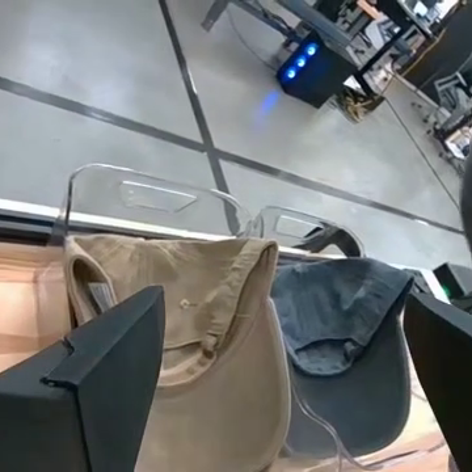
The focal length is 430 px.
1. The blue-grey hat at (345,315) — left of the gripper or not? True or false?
false
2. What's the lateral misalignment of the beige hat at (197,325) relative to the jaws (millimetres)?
70 millimetres to the left
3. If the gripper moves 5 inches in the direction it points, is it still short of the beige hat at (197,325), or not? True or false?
true
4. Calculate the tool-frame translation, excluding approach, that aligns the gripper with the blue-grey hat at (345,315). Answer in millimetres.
82 millimetres to the right and 189 millimetres down
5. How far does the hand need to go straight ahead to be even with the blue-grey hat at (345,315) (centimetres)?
around 32.7 centimetres
